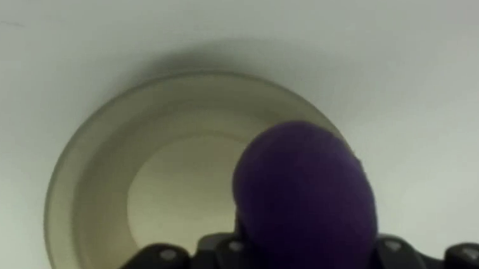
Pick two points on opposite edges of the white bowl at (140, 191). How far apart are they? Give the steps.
Actual span ≈ 13.9 cm
Edges: (45, 238), (294, 93)
Span in pixels = √((294 − 45)² + (238 − 93)²) = 288 px
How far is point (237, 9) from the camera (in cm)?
23.0
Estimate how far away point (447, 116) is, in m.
0.24
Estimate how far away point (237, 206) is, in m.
0.15
